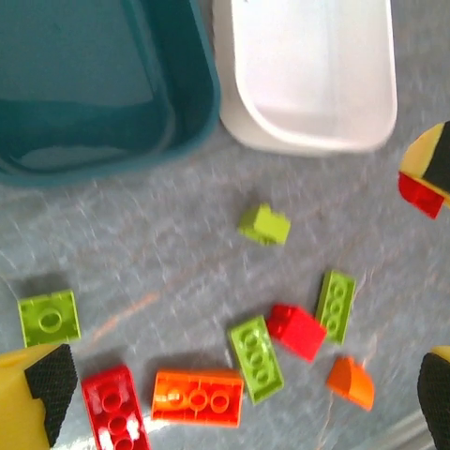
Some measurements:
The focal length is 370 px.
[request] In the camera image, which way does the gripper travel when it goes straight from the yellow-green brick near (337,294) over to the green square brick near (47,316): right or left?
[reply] Left
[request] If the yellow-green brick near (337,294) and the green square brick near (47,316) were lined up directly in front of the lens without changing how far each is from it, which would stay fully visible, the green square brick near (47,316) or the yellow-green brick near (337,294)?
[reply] The green square brick
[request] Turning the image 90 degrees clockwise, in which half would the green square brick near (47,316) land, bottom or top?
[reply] Top
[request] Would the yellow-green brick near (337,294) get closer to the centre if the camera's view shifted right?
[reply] Yes
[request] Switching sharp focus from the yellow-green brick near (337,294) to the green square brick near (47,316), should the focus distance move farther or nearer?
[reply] Nearer
